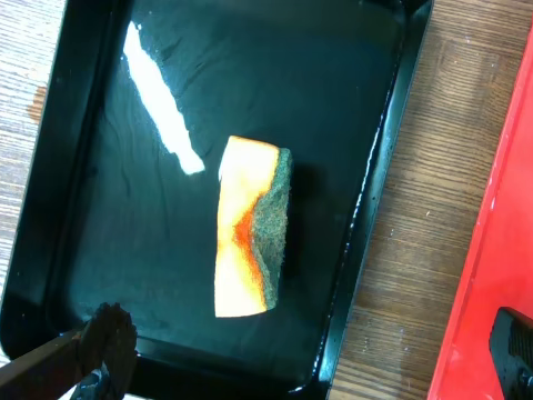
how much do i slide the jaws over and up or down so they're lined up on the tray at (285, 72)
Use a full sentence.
In the plane at right angles to the fingers, the tool must move to align with the tray at (285, 72) by 0.7 in to the left and 1.8 in up.
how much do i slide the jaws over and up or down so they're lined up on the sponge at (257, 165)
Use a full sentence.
In the plane at right angles to the fingers, the tool must move to align with the sponge by 1.1 in to the left and 0.3 in up.
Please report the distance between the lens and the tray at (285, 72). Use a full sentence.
Seen from the camera, the tray at (285, 72) lies at a depth of 8.9 in.
